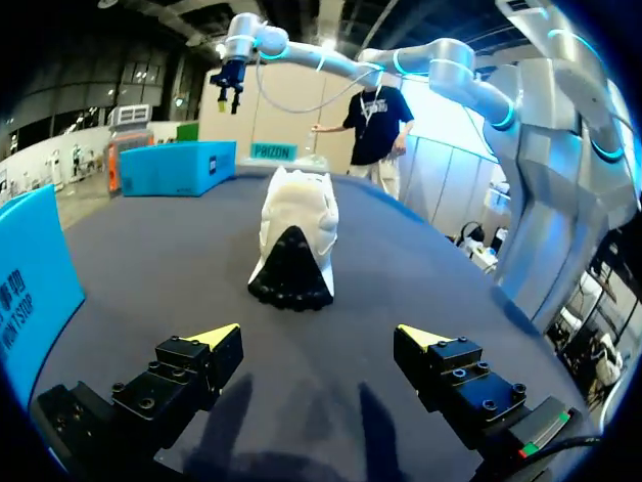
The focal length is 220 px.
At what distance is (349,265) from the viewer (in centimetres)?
30.4

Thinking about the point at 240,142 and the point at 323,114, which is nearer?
the point at 323,114

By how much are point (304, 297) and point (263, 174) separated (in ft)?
2.550

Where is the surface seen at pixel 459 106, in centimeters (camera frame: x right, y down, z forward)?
(125.8, -123.0, 138.5)

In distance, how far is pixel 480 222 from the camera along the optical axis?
243.3 cm

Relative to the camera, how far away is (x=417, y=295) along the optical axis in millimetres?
259

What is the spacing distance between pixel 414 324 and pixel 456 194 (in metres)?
2.637

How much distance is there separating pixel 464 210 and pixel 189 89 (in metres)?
6.338

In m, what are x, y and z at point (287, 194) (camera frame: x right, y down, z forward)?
(-0.028, -0.039, 0.179)

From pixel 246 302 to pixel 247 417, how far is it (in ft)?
0.399

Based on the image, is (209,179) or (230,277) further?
(209,179)

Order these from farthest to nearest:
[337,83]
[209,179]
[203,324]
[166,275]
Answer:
[337,83], [209,179], [166,275], [203,324]

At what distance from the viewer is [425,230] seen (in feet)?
1.662

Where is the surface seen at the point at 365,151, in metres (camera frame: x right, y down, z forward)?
(0.336, -0.675, 1.519)

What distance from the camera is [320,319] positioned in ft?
0.668

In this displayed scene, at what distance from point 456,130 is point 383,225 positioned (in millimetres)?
1762

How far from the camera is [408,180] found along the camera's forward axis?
87.58 inches

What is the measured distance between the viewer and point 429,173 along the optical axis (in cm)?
216.4

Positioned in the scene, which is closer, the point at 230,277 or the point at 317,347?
the point at 317,347

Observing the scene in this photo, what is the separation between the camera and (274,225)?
18.4cm

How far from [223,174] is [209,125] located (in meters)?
2.301

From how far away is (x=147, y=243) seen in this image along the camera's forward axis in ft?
0.875

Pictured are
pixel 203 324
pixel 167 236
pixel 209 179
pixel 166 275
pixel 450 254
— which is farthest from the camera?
pixel 209 179
